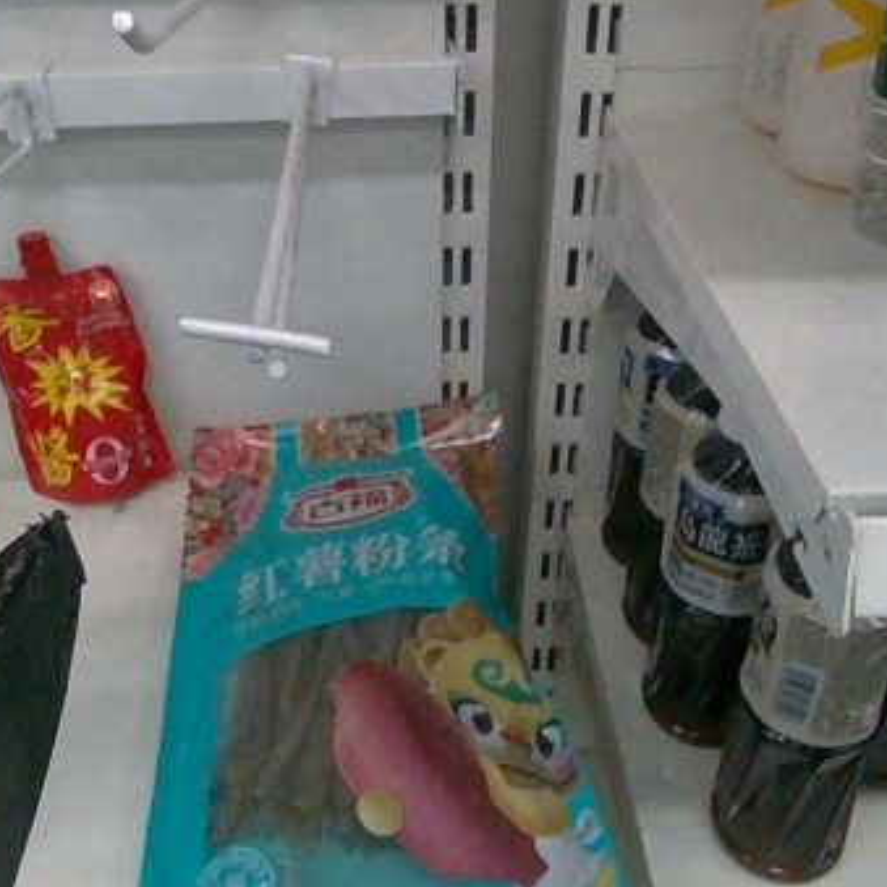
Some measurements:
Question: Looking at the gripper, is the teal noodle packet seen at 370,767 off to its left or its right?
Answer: left

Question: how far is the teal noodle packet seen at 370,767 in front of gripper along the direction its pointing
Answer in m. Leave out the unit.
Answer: 0.214

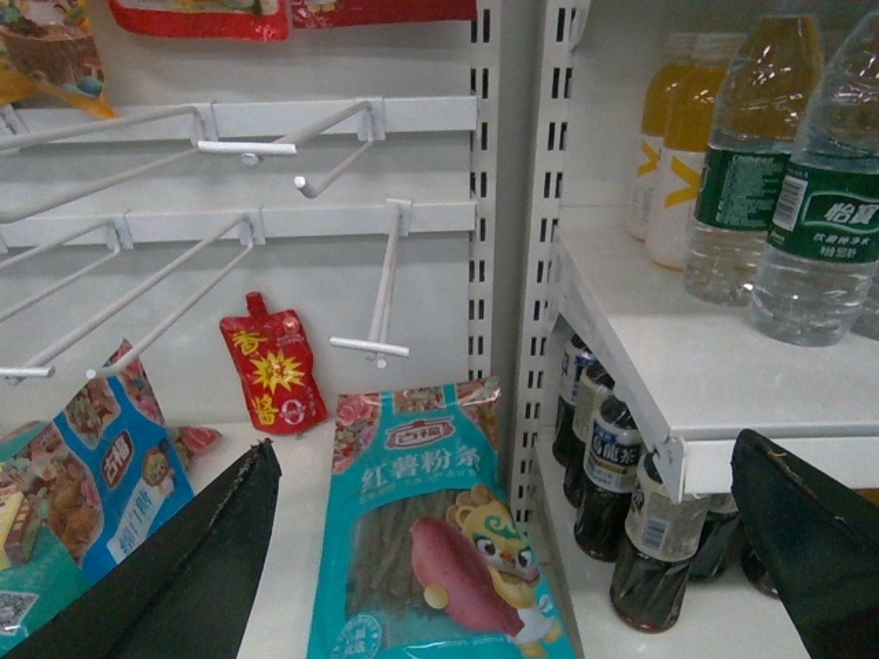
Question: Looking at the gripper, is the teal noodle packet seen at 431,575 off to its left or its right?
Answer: left

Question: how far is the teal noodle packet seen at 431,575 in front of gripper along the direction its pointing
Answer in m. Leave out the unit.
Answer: 0.212

